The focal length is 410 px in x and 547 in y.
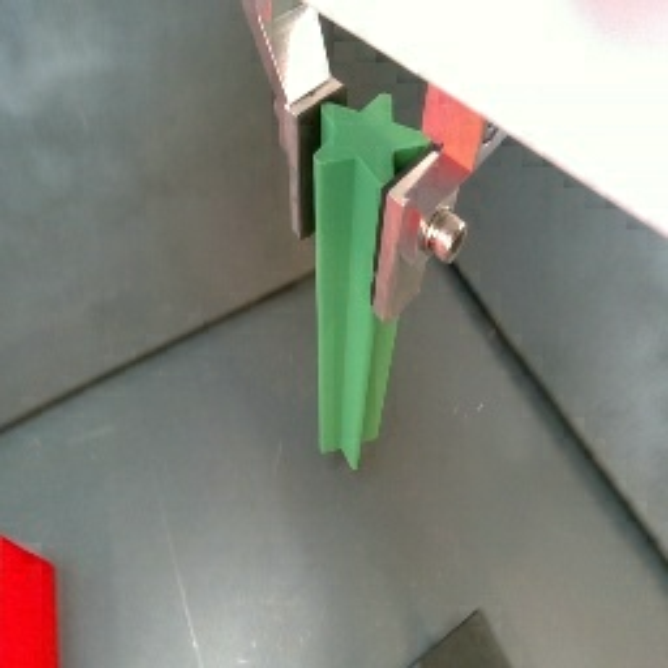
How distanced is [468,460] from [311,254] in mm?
160

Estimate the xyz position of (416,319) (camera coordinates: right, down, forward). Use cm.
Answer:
(6.9, -1.0, 31.4)

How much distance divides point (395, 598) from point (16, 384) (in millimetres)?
257

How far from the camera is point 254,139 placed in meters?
0.29

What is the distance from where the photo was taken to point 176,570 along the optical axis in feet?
0.77

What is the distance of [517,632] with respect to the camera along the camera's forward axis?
22.2cm

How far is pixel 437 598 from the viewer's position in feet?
0.75

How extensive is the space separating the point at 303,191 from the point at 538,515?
0.21 metres

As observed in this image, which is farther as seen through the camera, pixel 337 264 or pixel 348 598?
pixel 348 598

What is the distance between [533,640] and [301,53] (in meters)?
0.24

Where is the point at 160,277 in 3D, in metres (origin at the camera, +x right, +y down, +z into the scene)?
(-0.115, -0.031, 0.284)

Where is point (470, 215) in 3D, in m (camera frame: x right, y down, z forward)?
(0.116, -0.073, 0.325)

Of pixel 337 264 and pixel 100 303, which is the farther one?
pixel 100 303

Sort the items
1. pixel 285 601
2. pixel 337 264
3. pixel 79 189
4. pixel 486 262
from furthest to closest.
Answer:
pixel 486 262, pixel 79 189, pixel 285 601, pixel 337 264

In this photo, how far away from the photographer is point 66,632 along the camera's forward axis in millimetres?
218

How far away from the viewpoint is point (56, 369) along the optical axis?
0.882 feet

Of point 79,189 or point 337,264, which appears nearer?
point 337,264

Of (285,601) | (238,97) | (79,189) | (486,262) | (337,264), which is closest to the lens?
(337,264)

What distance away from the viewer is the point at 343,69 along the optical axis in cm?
30.8

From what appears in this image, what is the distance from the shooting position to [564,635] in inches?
8.72

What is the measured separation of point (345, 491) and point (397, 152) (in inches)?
6.83

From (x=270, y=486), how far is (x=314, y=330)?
0.311 ft

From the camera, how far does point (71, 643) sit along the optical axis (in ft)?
0.71
